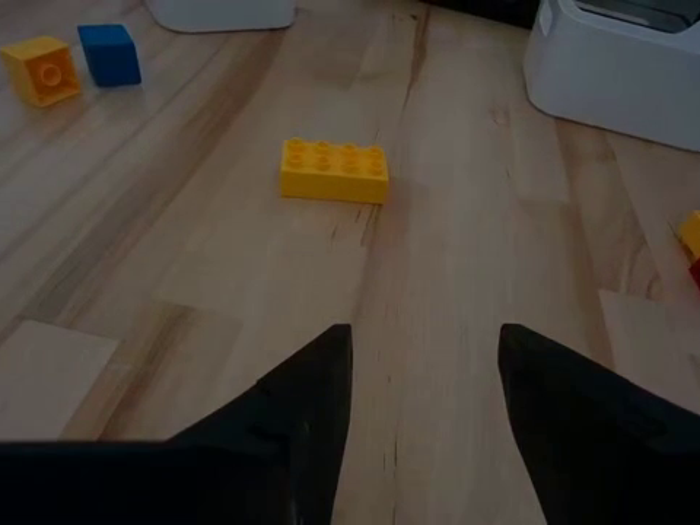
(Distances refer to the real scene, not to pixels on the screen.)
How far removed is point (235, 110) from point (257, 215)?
113 mm

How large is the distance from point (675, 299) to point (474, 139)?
0.18m

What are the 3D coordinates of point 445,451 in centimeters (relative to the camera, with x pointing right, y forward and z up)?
(4.0, 19.2, -7.8)

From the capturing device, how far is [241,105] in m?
0.35

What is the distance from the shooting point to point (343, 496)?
176 millimetres

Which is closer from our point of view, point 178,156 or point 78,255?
point 78,255

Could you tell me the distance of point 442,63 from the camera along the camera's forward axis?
1.495 ft

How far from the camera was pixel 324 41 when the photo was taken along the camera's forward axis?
449 millimetres

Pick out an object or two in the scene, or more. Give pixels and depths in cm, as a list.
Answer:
- long yellow brick (336, 169): 28.2 cm

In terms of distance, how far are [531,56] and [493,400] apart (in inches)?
14.56

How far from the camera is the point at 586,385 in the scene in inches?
2.78

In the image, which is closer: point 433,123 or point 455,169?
point 455,169

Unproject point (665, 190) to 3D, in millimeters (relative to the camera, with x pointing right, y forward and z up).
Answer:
(252, 357, 58)

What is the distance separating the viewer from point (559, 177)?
34.8 cm

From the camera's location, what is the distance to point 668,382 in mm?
230

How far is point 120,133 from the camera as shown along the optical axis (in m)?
0.31

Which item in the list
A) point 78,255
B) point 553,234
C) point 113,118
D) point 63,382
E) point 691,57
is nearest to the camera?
point 63,382

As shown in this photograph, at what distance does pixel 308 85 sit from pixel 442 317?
240 millimetres
